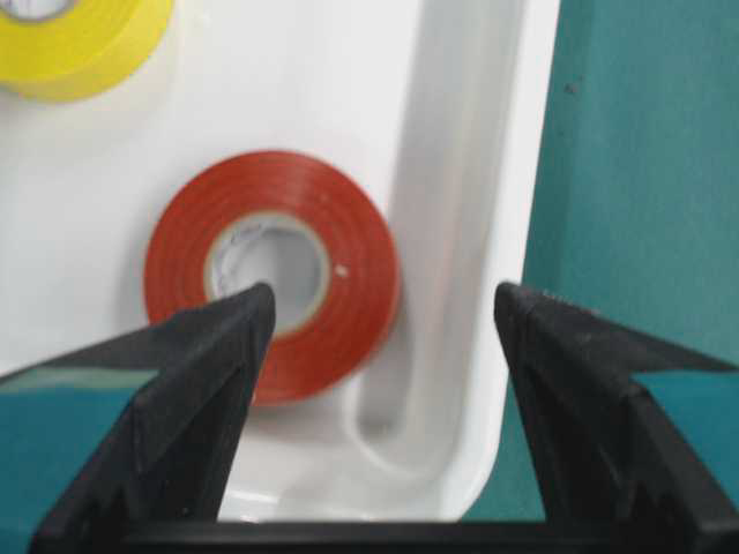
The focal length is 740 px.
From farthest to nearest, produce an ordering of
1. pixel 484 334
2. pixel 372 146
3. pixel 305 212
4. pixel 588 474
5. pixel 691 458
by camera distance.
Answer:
pixel 372 146 > pixel 305 212 > pixel 484 334 > pixel 588 474 > pixel 691 458

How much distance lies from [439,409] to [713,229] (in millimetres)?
98

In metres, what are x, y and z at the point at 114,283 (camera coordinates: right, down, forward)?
(-0.078, 0.004, 0.237)

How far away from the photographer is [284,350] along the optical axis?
20.9cm

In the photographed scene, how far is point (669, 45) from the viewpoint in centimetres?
22.9

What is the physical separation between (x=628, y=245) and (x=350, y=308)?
0.286 feet

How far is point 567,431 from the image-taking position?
5.13 inches

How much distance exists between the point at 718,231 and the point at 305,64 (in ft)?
0.456

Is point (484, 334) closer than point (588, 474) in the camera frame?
No

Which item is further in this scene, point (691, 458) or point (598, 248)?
point (598, 248)

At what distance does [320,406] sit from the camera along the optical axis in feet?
0.736

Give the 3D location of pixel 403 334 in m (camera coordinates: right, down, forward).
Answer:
(0.014, 0.019, 0.224)

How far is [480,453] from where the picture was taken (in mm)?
179

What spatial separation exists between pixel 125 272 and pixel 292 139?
69 mm

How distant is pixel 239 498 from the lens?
198mm

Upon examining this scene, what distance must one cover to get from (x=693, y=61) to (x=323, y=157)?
0.119 meters

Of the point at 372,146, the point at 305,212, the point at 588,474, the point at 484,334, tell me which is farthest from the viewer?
the point at 372,146

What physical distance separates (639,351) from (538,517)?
0.396 ft

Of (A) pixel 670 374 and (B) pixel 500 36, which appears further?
(B) pixel 500 36

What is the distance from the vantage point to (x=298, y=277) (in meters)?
0.222

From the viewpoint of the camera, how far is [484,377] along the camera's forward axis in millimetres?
182

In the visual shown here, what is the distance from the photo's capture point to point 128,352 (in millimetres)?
118

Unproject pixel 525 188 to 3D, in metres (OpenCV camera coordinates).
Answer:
(0.043, -0.021, 0.188)
